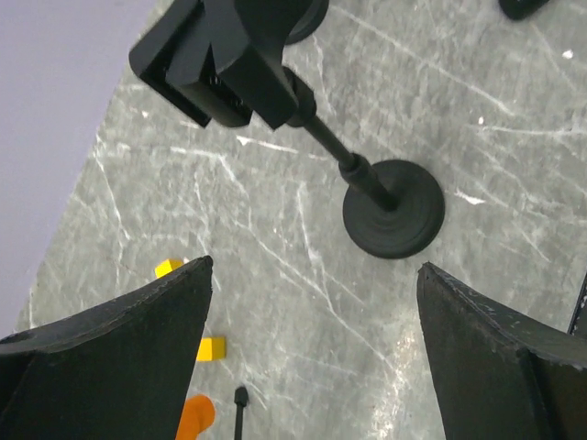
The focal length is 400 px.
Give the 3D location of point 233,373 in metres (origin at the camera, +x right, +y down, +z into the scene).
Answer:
(-0.069, 0.181, 0.472)

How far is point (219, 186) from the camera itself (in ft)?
1.771

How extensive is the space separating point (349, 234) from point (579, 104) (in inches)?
10.45

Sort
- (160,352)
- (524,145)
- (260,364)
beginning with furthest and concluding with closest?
(260,364) → (524,145) → (160,352)

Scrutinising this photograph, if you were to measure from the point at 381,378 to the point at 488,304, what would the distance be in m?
0.333

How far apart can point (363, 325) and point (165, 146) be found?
1.274 feet

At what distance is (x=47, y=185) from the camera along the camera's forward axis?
25.45 inches

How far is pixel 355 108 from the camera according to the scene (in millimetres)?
475

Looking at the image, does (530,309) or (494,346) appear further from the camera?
(530,309)

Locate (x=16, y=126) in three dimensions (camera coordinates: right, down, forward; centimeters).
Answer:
(-38.7, -13.1, 59.0)

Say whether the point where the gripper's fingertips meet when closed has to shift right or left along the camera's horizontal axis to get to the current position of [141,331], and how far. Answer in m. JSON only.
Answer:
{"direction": "left", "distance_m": 0.044}

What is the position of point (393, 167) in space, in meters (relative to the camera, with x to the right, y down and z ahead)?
(0.110, -0.058, 0.428)

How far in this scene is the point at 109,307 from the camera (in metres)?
0.101

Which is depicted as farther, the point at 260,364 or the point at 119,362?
the point at 260,364

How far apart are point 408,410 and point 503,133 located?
11.70 inches

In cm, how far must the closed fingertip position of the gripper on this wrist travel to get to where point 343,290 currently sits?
29.5

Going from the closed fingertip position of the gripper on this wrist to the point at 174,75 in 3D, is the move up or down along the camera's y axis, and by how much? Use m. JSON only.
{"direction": "up", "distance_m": 0.070}

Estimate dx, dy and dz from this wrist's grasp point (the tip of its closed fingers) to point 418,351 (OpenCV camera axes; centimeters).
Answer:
(11.8, 11.4, 23.7)

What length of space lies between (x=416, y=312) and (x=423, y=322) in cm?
27.9

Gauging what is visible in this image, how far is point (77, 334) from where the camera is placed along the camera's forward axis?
0.082 m

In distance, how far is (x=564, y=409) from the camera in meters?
0.053

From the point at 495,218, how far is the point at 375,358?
7.41 inches

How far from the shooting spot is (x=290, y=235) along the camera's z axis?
47.8cm

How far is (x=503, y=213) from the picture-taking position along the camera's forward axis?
377 millimetres

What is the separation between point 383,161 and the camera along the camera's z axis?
1.431 ft

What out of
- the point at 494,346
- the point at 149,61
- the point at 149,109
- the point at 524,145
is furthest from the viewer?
the point at 149,109

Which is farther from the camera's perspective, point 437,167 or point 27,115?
point 27,115
